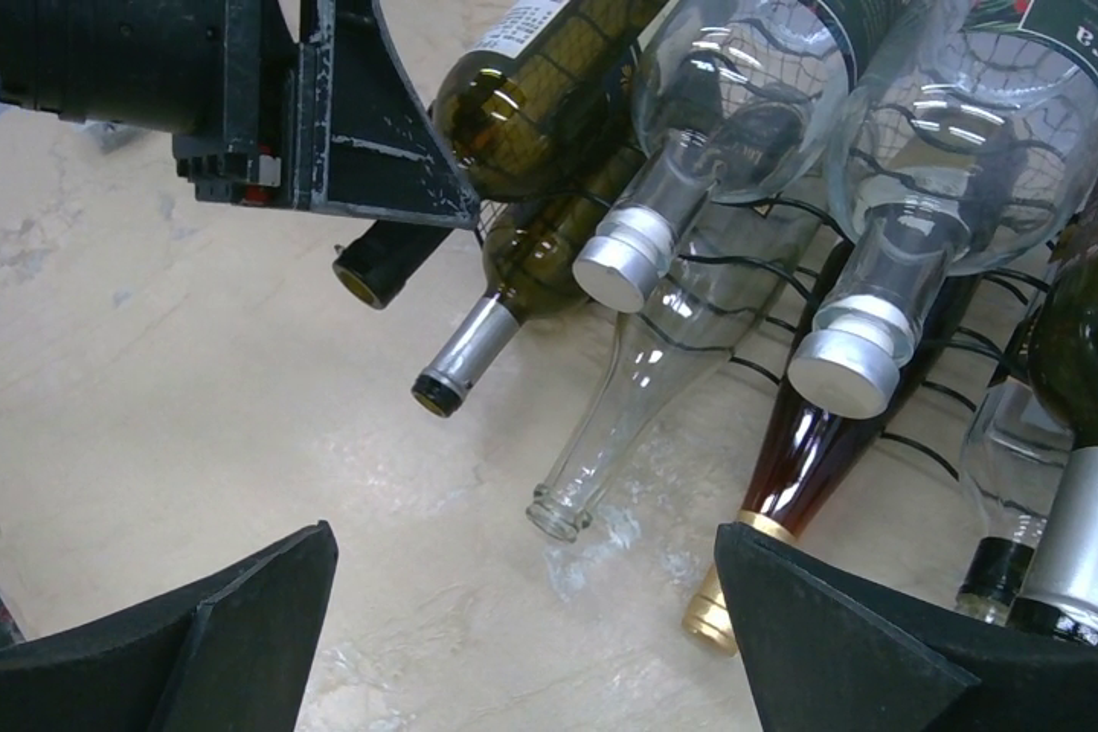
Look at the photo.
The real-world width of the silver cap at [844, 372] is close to 32 mm.
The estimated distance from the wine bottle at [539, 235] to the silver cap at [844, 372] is 214 mm.
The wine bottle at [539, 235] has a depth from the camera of 385 mm.
